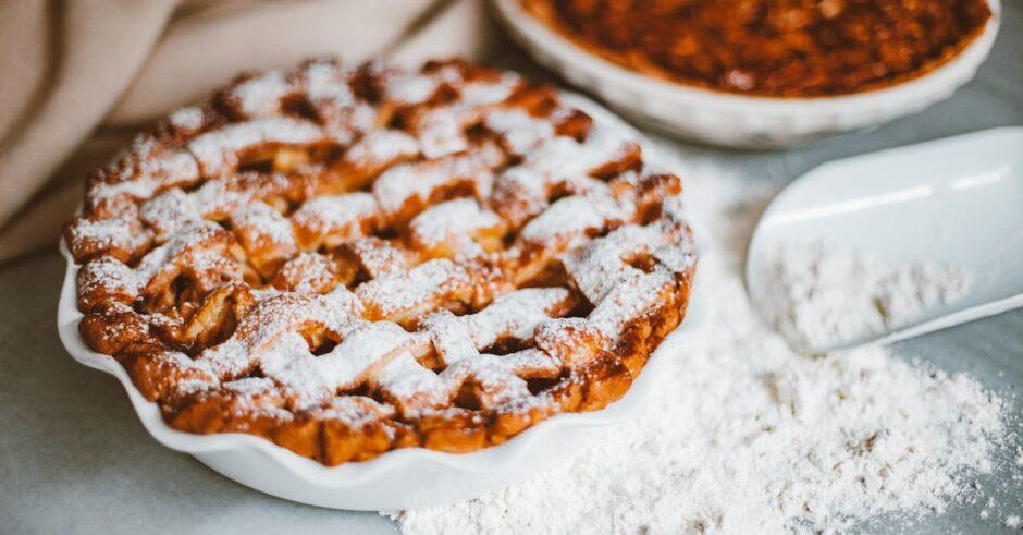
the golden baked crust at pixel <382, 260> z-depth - 0.51 m
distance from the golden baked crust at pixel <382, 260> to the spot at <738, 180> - 0.24 m
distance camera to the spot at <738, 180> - 0.67 m
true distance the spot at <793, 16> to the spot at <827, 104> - 0.09 m
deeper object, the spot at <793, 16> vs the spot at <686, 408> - the spot at <793, 16>
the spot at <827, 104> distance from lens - 0.60 m
